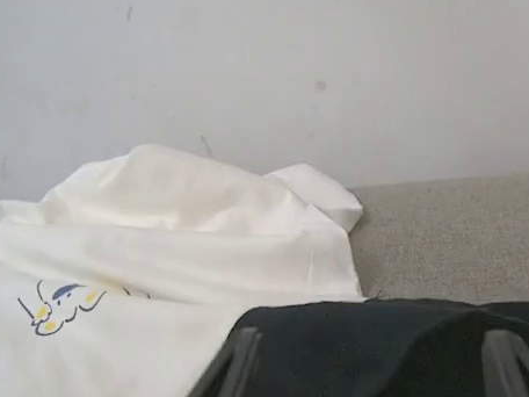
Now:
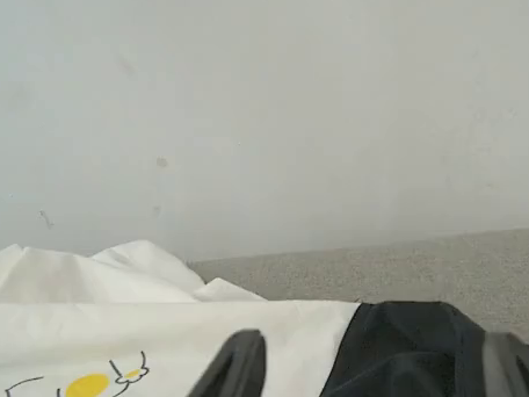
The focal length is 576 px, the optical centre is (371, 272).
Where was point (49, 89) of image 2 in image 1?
[213, 7]
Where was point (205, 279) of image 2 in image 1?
[364, 203]
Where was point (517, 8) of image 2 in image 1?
out of view
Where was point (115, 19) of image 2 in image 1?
out of view
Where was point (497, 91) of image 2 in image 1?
out of view
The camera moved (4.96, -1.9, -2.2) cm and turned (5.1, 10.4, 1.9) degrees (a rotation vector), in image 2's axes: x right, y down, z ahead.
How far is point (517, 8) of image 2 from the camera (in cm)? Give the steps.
Same point in image 1: out of view, so can't triangulate
Depth by eye ≈ 49.1 cm
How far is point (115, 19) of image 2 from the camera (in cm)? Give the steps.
Same point in image 1: out of view, so can't triangulate
Depth by eye ≈ 46.8 cm
